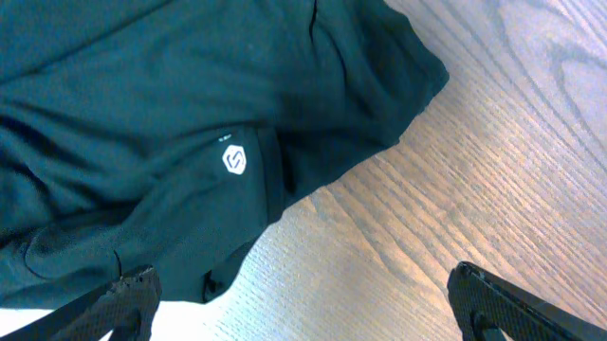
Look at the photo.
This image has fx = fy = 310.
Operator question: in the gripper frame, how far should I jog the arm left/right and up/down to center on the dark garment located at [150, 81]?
Left: 118 mm, then up: 31 mm
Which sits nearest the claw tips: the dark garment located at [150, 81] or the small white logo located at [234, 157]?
The small white logo
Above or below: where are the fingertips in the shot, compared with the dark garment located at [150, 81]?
Below
